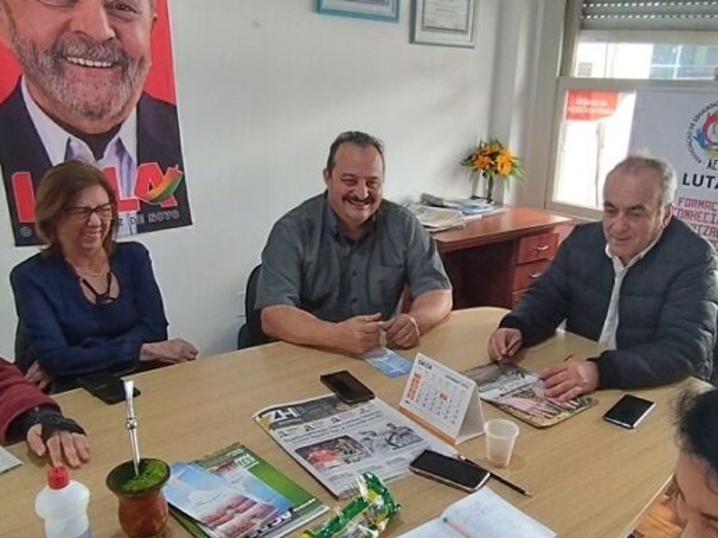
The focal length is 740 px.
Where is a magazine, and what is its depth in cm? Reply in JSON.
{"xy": [347, 439], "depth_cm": 134.1}
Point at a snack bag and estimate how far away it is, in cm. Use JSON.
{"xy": [352, 524], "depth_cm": 107.7}
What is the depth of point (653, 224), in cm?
174.1
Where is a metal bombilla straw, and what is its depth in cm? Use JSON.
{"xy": [132, 426], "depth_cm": 110.5}
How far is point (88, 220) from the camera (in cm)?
181.9
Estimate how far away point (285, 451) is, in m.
1.299
